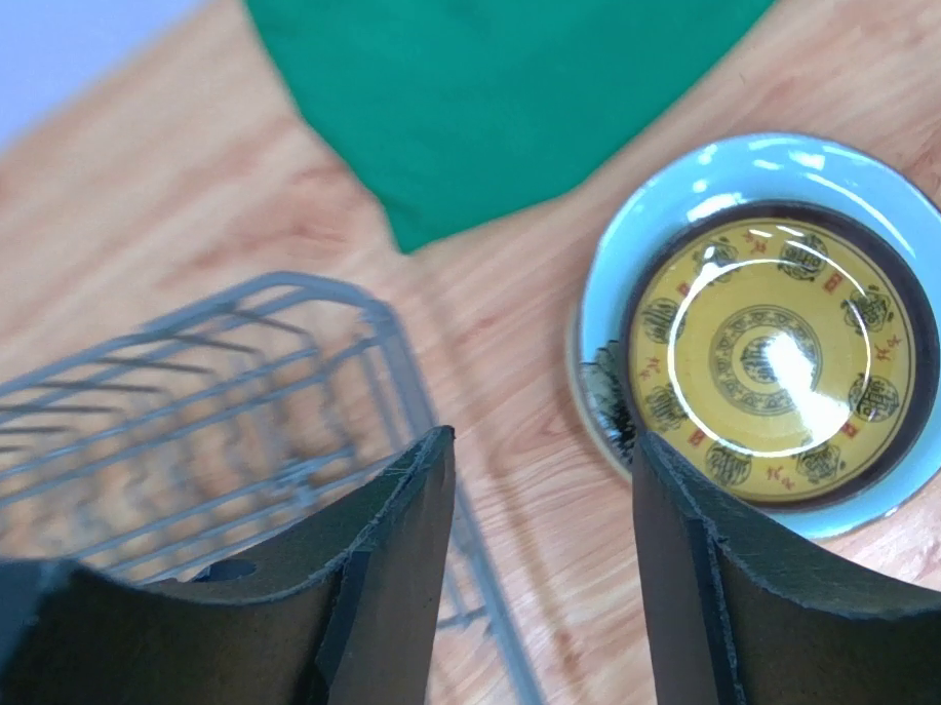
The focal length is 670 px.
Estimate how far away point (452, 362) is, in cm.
36.9
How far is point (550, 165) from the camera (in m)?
0.359
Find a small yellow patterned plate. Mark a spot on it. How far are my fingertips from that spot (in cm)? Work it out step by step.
Where the fingertips would meet: at (543, 448), depth ≈ 14.9 cm
Small yellow patterned plate: at (781, 376), depth ≈ 33.1 cm
Forward = object depth - fingertip depth = 33.1 - 14.9 = 18.2 cm
Right of the fingertips ≈ 11.7 cm
Down from the fingertips ≈ -1.3 cm
Distance = sqrt(forward^2 + right^2 + down^2) = sqrt(18.2^2 + 11.7^2 + (-1.3)^2) = 21.7 cm
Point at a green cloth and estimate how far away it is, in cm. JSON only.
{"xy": [476, 91], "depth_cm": 34.3}
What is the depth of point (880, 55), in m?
0.367
